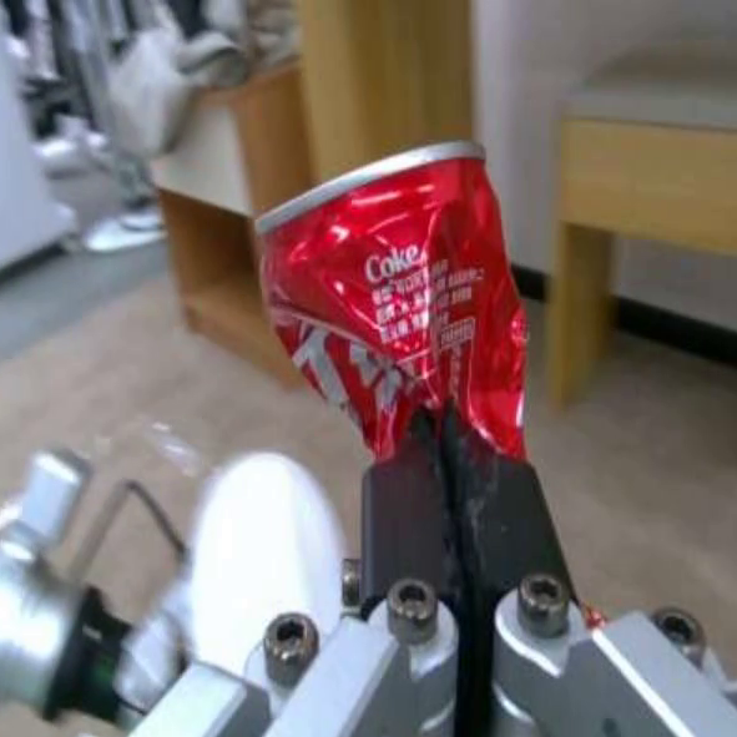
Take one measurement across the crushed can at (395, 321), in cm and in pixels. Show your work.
Real size ≈ 5.2 cm
Edges: (285, 348), (516, 292)
Apparent size = √((516 - 285)² + (348 - 292)²) = 238 px
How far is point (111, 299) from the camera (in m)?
1.70
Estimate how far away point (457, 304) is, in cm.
12.4
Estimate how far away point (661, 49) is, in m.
0.93
